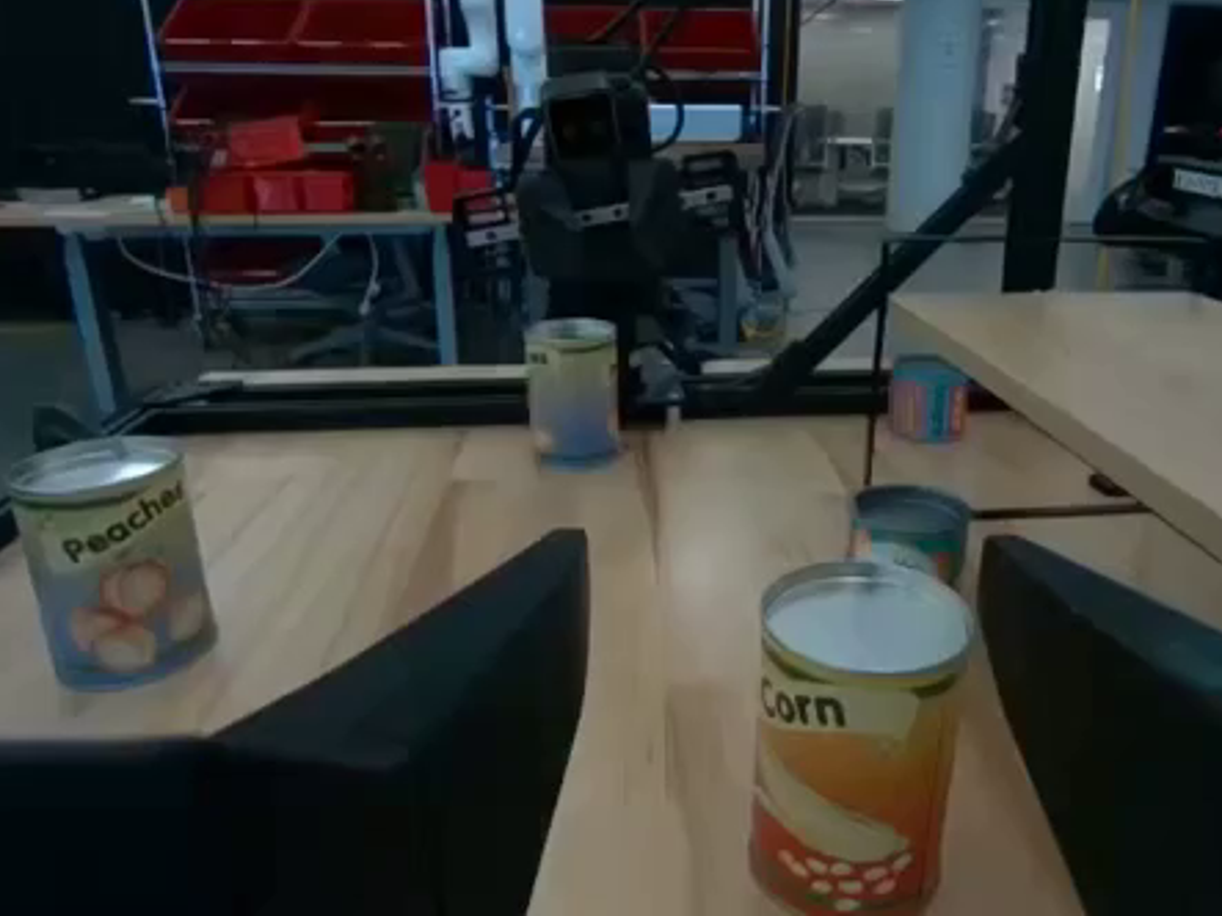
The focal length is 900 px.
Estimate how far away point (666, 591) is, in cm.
49.1
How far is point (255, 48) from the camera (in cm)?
370.8
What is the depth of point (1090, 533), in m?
0.562
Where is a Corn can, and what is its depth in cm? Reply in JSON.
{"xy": [572, 346], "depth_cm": 62.0}
